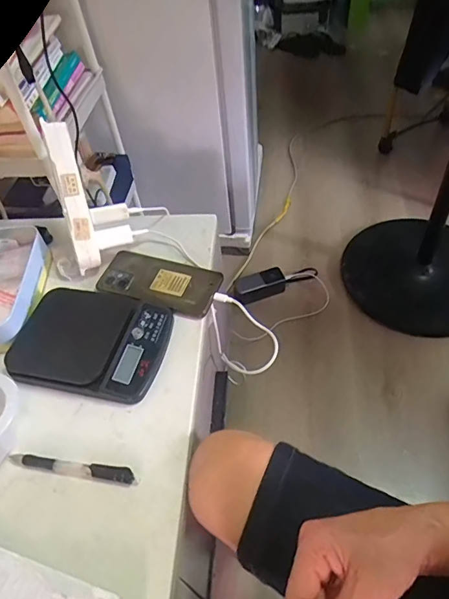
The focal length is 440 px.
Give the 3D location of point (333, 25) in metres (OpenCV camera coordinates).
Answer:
(0.610, -1.532, 2.456)

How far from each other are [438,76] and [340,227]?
529 mm

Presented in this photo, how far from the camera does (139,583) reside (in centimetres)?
38.5

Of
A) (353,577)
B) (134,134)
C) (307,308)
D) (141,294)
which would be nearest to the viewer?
(353,577)

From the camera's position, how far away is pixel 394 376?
3.120 ft

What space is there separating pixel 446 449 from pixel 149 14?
1019 millimetres

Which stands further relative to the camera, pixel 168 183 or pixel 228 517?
pixel 168 183

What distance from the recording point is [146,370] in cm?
51.4

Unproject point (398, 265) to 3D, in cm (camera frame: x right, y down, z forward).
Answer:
(43.7, -8.6, 110.6)

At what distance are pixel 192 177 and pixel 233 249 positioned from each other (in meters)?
0.230

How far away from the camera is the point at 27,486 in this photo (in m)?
0.443

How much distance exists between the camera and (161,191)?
1139 mm

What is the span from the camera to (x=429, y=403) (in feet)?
2.992

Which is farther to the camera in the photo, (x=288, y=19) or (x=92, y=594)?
(x=288, y=19)

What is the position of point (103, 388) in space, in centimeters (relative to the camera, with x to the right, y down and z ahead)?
(-13.5, 10.0, 49.3)

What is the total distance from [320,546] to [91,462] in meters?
0.250

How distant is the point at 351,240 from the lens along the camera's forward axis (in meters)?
1.224

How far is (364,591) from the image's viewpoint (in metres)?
0.293

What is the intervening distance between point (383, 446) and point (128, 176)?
788 millimetres

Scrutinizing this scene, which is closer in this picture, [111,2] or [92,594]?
[92,594]

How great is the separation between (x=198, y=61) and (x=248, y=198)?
1.122 ft

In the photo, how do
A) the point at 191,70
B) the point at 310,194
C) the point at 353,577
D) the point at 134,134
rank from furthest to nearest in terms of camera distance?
1. the point at 310,194
2. the point at 134,134
3. the point at 191,70
4. the point at 353,577

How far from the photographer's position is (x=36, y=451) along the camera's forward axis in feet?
1.525
